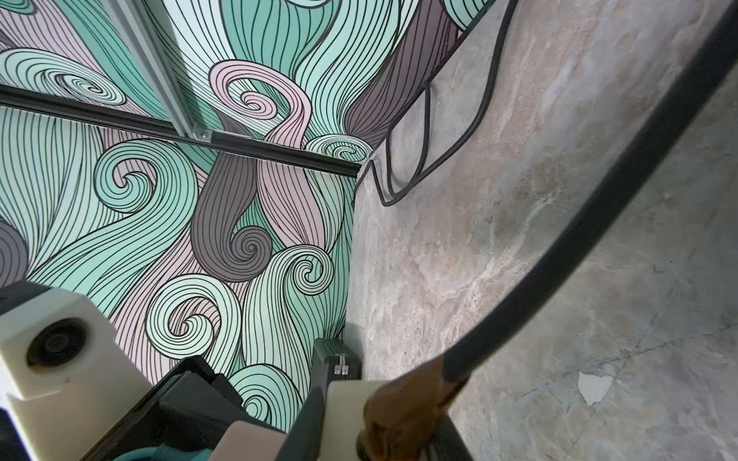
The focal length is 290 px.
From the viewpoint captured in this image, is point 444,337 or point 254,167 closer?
point 444,337

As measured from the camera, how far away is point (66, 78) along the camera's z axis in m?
0.538

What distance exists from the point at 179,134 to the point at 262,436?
68.4cm

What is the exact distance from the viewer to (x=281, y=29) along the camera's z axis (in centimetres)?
40.6

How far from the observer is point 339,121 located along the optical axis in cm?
59.8

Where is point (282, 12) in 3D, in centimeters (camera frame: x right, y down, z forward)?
(-11.1, -26.1, 38.1)

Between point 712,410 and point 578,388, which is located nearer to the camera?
point 712,410

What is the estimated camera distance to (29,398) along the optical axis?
124 mm

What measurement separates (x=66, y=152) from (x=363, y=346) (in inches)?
28.10

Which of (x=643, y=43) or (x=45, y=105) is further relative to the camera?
(x=45, y=105)

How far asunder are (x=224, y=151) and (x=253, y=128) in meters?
0.099

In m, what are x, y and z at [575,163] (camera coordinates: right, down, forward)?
(0.132, -0.040, 0.190)

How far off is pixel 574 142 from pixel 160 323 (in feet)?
2.452

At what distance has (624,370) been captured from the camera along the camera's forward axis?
0.480 feet

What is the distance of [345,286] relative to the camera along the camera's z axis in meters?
0.732

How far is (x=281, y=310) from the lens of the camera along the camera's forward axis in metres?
0.686

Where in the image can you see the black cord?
(576,232)

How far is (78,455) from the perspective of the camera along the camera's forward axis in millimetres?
143
